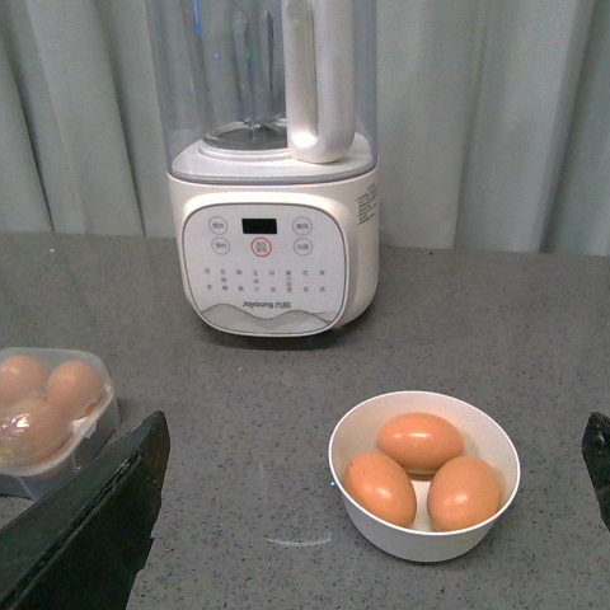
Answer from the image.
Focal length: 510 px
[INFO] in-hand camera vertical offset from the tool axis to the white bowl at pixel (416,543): Down by 0.186 m.
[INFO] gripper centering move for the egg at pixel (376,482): Right by 0.023 m and down by 0.176 m.
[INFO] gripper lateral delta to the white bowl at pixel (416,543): Right by 0.043 m.
